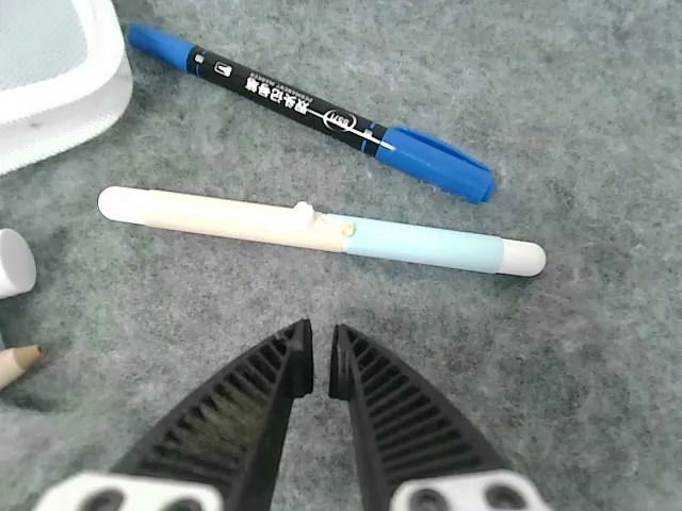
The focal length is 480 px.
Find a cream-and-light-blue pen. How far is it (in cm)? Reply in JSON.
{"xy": [319, 228], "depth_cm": 15.2}
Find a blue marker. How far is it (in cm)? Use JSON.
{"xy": [308, 106], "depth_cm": 16.8}
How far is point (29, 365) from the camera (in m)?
0.140
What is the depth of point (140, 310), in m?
0.151
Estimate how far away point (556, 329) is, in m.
0.154
